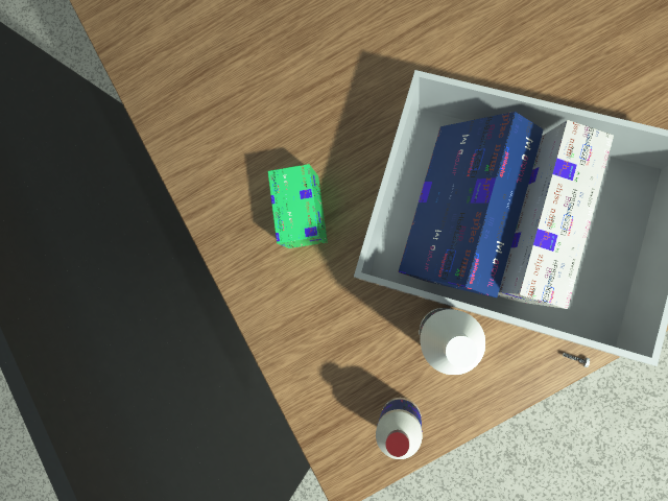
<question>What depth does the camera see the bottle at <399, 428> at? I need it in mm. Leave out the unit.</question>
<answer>641</answer>
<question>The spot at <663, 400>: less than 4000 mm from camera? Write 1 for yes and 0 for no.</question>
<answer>1</answer>
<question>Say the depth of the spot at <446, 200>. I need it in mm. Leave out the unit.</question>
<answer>695</answer>
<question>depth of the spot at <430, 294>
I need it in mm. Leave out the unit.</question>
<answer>656</answer>
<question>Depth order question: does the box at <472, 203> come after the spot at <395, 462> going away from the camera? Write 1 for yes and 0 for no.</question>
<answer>0</answer>
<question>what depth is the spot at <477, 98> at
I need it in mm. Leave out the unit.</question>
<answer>697</answer>
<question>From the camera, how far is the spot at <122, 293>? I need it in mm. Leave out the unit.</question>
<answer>906</answer>
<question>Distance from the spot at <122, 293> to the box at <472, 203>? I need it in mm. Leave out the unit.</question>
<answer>627</answer>
